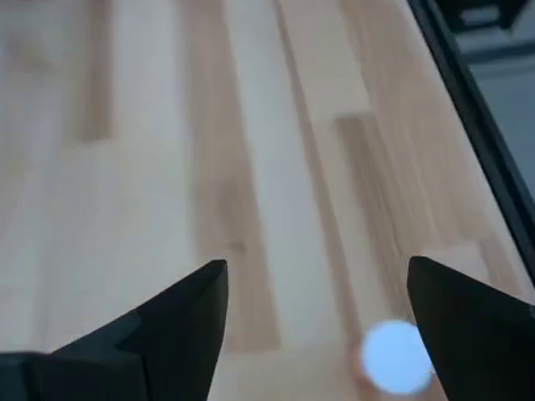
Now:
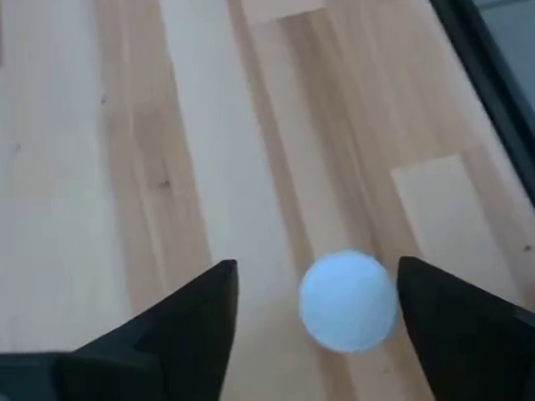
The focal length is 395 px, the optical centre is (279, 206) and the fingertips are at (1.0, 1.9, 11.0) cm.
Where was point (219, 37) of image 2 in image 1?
[287, 130]
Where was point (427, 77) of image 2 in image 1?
[453, 175]
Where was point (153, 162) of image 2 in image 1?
[230, 227]
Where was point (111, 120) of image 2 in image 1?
[196, 190]
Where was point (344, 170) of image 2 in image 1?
[385, 250]
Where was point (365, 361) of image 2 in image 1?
out of view
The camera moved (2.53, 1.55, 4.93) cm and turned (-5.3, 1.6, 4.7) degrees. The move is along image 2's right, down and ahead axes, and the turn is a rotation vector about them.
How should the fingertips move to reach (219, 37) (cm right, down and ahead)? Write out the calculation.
Same point in image 1: (287, 130)
Lens distortion: small
Without the rotation = (287, 130) rotated by (5.3, -1.6, -4.7) degrees = (268, 91)
Parallax in y = 91 − 37 = 54 px
Pixels from centre = 91 − 206 = -115 px
Depth = (focal length × move down − pixels from centre × move ahead) ÷ parallax = (395 × 1.55 − (-115) × 4.93) ÷ 54 = (612.25 − (-566.95)) ÷ 54 = 1179.2 ÷ 54 = 21.8 cm
Right of the camera = (x − centre x) × depth ÷ focal length = (219 − 279) × 21.8 ÷ 395 = -3.3 cm
Down from the camera = (y − centre y) × depth ÷ focal length = (37 − 206) × 21.8 ÷ 395 = -9.3 cm
From the fingertips = (right, down, depth) − fingertips = (-3.3, -9.3, 21.8) − (1.0, 1.9, 11.0) = (-4.3, -11.2, 10.8) cm
Between the fingers? no
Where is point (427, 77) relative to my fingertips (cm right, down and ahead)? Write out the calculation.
Same point in image 1: (453, 175)
Lens distortion: small
Without the rotation = (453, 175) rotated by (5.3, -1.6, -4.7) degrees = (438, 125)
Parallax in y = 125 − 77 = 48 px
Pixels from centre = 125 − 206 = -81 px
Depth = (focal length × move down − pixels from centre × move ahead) ÷ parallax = (395 × 1.55 − (-81) × 4.93) ÷ 48 = (612.25 − (-399.33)) ÷ 48 = 1011.58 ÷ 48 = 21.1 cm
Right of the camera = (x − centre x) × depth ÷ focal length = (427 − 279) × 21.1 ÷ 395 = 7.9 cm
Down from the camera = (y − centre y) × depth ÷ focal length = (77 − 206) × 21.1 ÷ 395 = -6.9 cm
From the fingertips = (right, down, depth) − fingertips = (7.9, -6.9, 21.1) − (1.0, 1.9, 11.0) = (6.9, -8.8, 10.1) cm
Between the fingers? no
